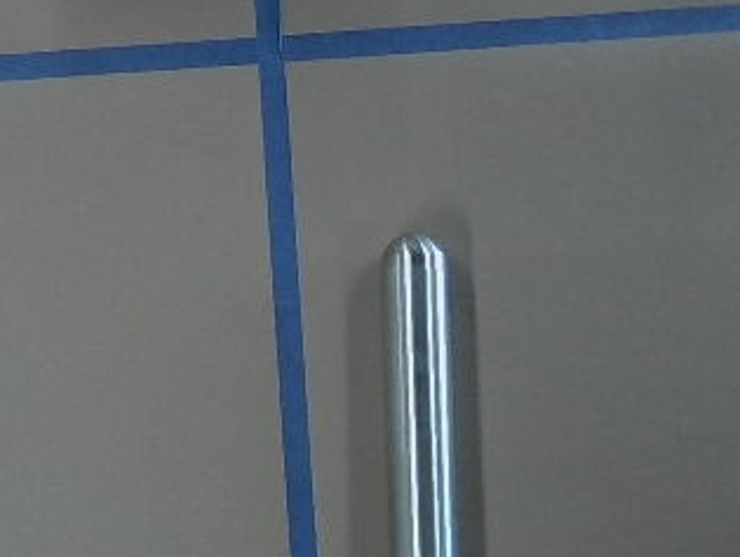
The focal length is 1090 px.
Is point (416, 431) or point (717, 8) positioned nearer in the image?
point (416, 431)

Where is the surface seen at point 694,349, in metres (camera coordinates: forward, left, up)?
(0.416, -0.118, -0.026)

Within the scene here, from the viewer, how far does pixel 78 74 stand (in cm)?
40.2

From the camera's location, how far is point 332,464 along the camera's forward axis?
0.401 meters

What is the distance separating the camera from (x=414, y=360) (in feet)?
1.285

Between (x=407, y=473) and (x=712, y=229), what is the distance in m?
0.145

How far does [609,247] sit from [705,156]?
0.049m

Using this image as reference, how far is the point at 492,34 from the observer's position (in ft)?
1.365

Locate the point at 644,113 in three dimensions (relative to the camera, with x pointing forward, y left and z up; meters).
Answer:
(0.419, -0.100, 0.060)

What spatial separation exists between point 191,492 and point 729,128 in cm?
23.9

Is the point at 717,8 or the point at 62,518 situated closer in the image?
the point at 62,518

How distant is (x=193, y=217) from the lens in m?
0.402

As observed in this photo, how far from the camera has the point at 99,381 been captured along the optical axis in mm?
395

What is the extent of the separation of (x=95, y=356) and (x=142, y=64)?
0.358ft

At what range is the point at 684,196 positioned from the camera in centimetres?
41.9

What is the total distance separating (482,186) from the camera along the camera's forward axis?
1.353 ft

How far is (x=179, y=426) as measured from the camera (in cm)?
39.7

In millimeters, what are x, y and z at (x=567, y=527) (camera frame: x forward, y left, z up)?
(408, -73, -92)

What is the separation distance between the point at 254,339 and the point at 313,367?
0.024 m

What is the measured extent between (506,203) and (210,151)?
0.363 ft
